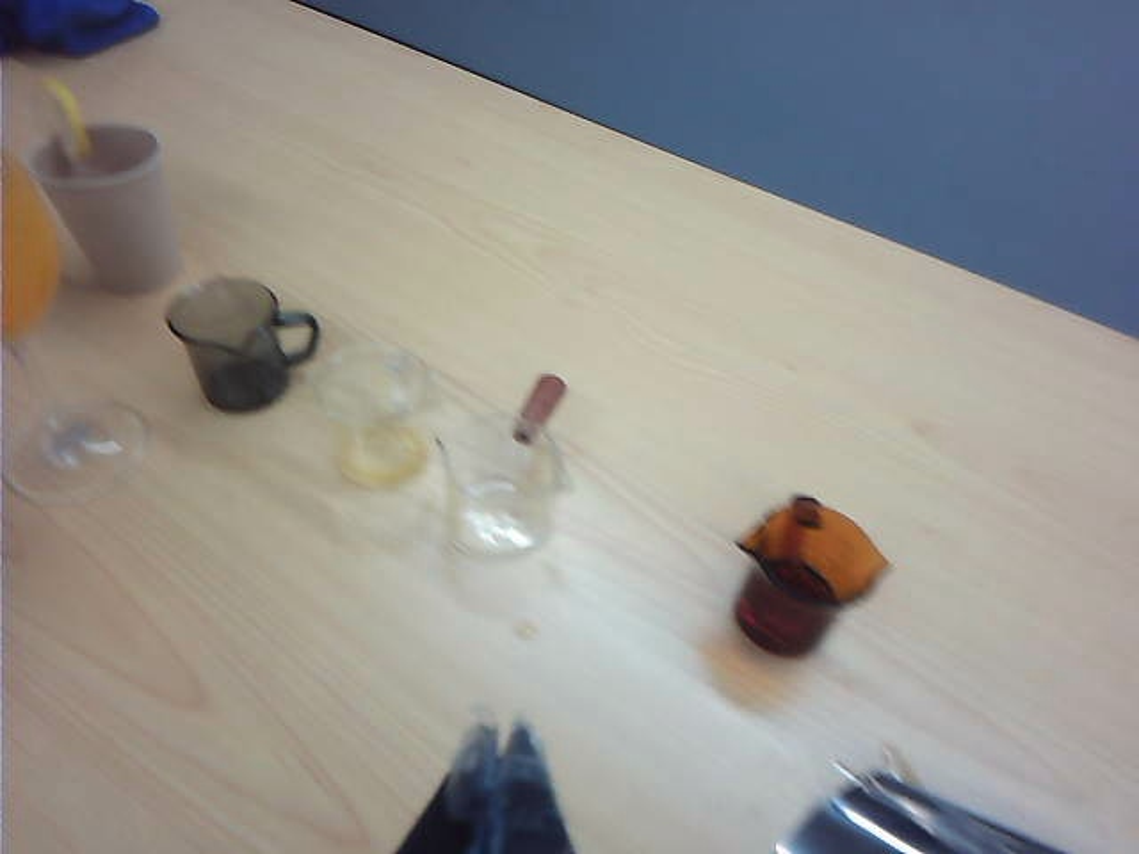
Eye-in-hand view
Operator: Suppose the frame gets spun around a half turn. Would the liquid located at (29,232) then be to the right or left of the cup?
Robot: Right
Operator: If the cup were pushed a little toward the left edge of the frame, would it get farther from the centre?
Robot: Yes
